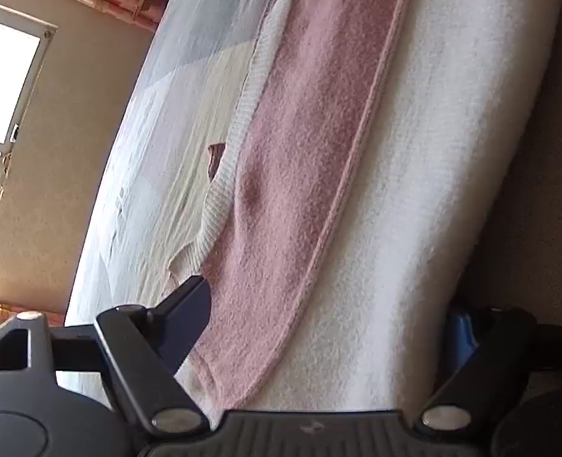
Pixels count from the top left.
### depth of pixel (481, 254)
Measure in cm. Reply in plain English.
In camera coordinates, pixel (481, 254) has a depth of 13.0cm.

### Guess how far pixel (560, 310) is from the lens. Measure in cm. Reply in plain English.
Seen from the camera, pixel (560, 310) lies at a depth of 10.5cm.

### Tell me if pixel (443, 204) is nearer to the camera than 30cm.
Yes.

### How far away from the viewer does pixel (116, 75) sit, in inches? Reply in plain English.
Looking through the camera, pixel (116, 75) is about 88.8in away.

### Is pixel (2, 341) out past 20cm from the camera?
No.

